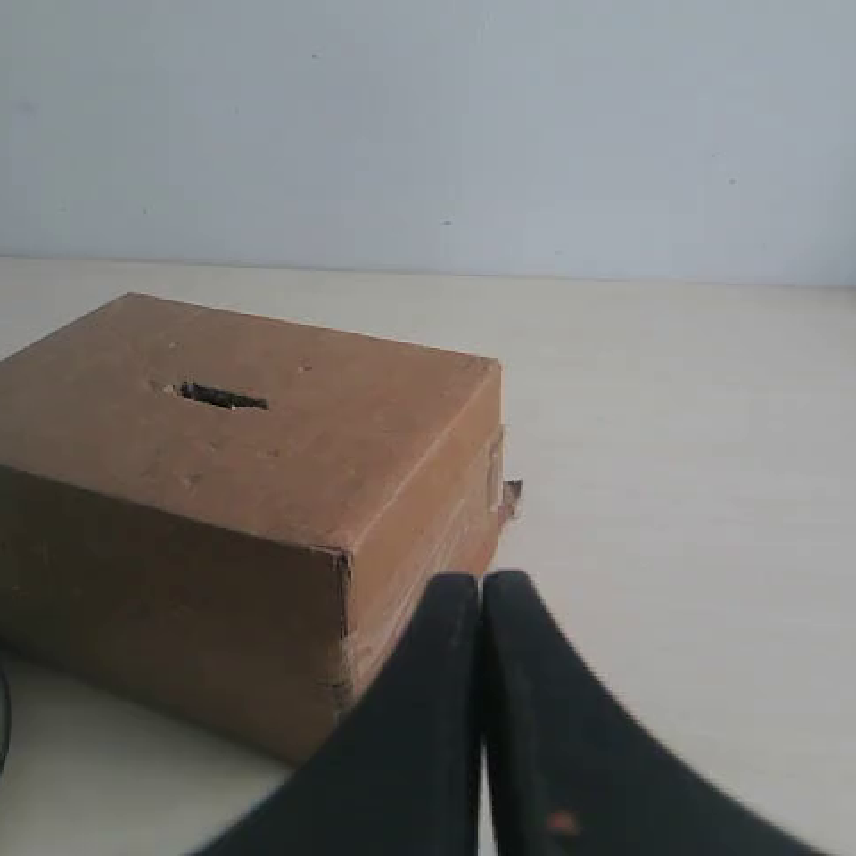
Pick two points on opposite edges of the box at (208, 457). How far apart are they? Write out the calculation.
Actual span ≈ 16.9 cm
Edges: (163, 710), (235, 313)
Span in the image = √((235 − 163)² + (710 − 313)²) = 403 px
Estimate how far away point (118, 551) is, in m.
0.306
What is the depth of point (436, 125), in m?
0.641
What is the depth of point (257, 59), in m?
0.633
